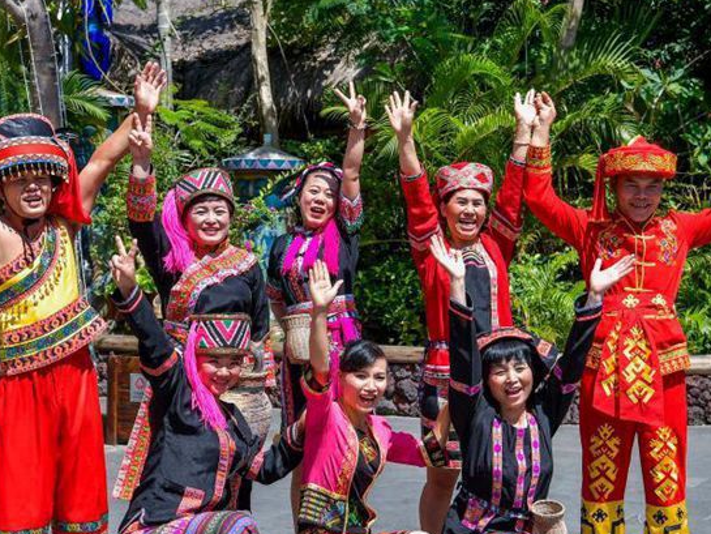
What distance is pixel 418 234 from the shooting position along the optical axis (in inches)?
223

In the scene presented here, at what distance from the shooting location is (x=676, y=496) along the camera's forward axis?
535 centimetres

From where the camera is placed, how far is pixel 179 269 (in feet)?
18.3

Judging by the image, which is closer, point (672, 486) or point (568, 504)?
point (672, 486)

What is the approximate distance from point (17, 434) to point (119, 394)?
4223 millimetres

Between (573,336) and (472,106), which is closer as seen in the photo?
(573,336)

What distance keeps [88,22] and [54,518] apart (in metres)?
10.6

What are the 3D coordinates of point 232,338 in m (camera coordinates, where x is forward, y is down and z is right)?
(5.50, 0.31, -0.53)

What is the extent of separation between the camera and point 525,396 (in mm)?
5080

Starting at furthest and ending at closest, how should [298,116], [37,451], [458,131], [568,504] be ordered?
[298,116]
[458,131]
[568,504]
[37,451]

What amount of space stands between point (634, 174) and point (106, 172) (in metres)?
2.21

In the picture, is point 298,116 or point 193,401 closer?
point 193,401

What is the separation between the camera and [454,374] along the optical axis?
502 cm

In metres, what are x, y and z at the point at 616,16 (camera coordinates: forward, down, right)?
(12.51, -2.44, 2.54)

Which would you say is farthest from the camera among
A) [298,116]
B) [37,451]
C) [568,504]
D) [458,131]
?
[298,116]

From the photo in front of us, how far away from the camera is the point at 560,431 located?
9777 millimetres

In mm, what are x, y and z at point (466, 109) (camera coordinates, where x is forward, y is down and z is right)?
(11481, -1413, 992)

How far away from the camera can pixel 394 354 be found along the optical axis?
10.5 m

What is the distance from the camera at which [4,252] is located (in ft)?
16.0

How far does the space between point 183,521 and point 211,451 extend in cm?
30

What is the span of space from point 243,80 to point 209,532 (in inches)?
421

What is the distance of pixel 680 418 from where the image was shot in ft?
17.8

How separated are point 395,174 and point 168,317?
641 centimetres
